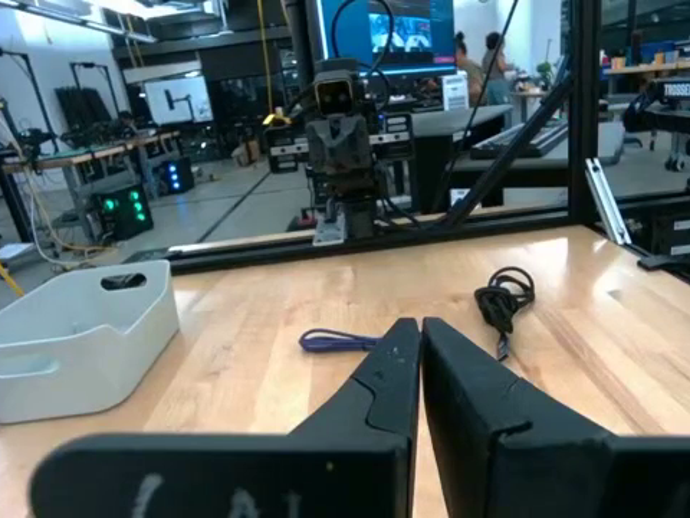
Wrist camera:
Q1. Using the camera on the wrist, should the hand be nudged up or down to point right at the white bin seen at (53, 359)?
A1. down

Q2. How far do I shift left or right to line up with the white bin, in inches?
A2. left: 11.2 in

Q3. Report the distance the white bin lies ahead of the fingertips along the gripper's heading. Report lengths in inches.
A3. approximately 9.6 in

